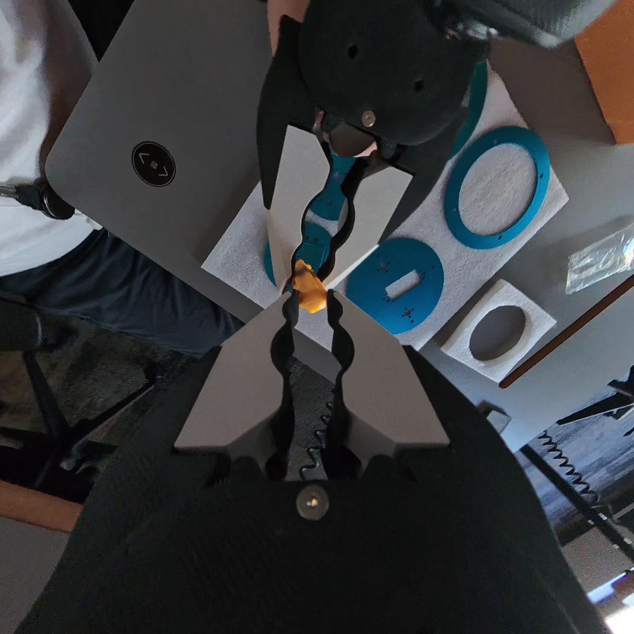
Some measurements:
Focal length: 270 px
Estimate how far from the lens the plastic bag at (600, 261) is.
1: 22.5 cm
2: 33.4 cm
2: 33.4 cm
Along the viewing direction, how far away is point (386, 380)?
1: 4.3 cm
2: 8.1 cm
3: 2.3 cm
2: 8.1 cm
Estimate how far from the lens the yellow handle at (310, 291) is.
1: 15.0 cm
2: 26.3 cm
1: 15.0 cm
